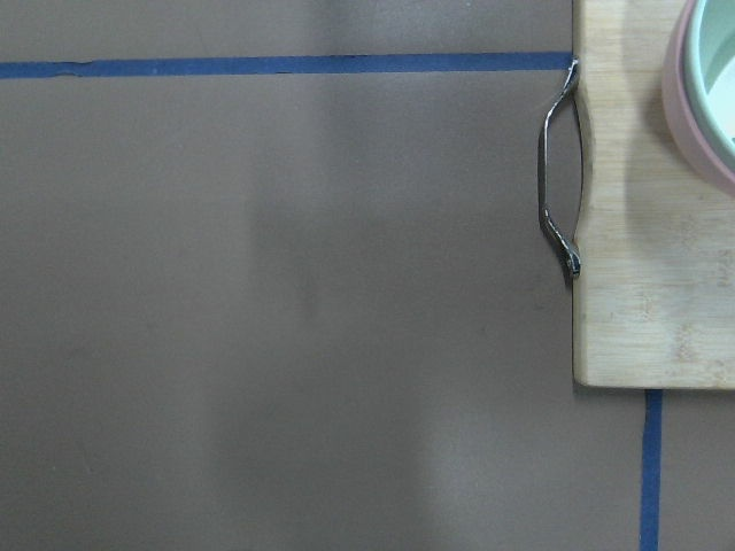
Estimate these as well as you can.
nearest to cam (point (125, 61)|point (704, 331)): point (704, 331)
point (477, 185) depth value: 30.2 centimeters
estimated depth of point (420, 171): 30.5 centimeters
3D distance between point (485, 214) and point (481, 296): 4.7 centimeters
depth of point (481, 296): 30.1 centimeters
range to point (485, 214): 30.1 centimeters
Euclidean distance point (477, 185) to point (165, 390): 22.0 centimeters
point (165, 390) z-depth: 31.7 centimeters
